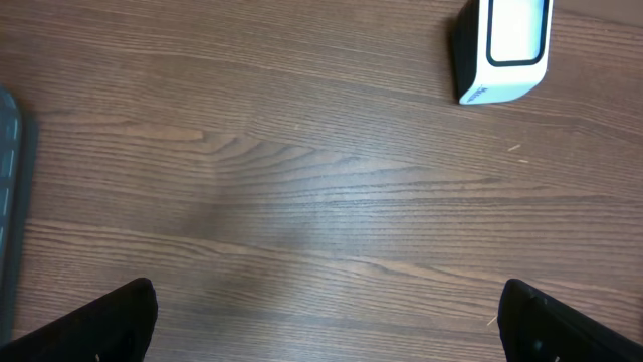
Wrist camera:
Q: how much do i slide the jaws over and up or down so they're lined up on the white box scanner
A: 19.7 cm to the right / 6.5 cm up
Q: Is the white box scanner still farther away than 20 cm along the line the tool tip is pointing?
A: Yes
